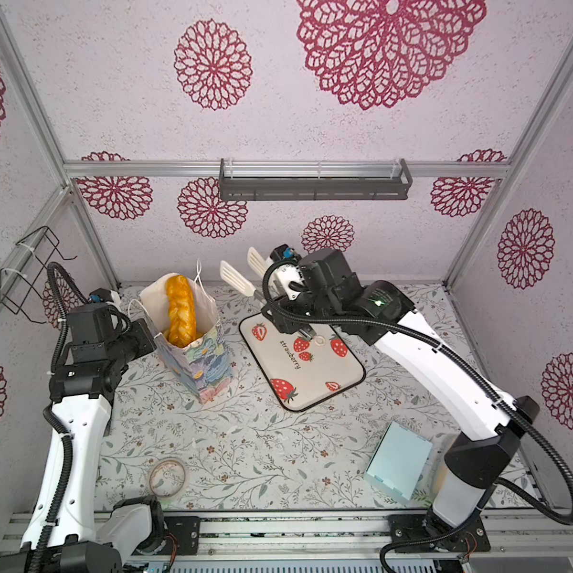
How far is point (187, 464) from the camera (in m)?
0.857
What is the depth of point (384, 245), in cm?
117.2
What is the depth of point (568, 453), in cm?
80.8
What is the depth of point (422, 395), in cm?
97.6
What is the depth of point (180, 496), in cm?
81.0
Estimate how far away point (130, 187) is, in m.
1.005
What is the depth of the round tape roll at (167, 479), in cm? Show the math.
Edge pixels: (149, 479), (185, 479)
Physical size ≈ 8.7 cm
Size in the image = 185 - 149 = 36 px
Focal length ≈ 360 px
Distance = focal length * physical size / size in the image = 360 * 8.7 / 36 = 87.0 cm
